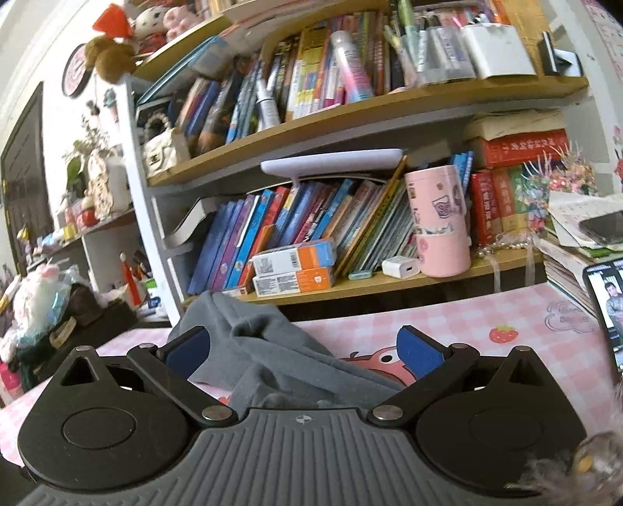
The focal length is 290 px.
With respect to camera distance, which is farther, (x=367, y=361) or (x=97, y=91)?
(x=97, y=91)

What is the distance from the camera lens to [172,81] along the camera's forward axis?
1.565ft

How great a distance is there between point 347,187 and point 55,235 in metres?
1.04

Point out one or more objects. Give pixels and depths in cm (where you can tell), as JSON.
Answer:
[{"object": "pink cup", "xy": [440, 222], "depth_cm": 37.4}, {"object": "white charger", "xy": [401, 267], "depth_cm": 42.9}, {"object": "lit phone", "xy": [608, 308]}]

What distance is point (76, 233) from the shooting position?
2.455 feet

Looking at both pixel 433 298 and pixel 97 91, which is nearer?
pixel 433 298

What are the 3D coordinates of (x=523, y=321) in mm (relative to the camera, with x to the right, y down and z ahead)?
(270, 74, 273)

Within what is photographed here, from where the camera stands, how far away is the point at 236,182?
643 millimetres

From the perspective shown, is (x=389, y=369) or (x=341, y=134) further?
(x=341, y=134)

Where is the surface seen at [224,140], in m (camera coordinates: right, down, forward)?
(-0.158, -0.245, 0.548)

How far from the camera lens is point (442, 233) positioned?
37.7cm

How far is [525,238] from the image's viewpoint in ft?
1.26

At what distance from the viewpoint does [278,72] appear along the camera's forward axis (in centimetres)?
47.5

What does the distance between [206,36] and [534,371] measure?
26.34 inches

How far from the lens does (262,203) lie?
1.800 ft

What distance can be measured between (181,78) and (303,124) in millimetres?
304

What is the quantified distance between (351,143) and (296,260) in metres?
0.25

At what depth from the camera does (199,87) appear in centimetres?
49.2
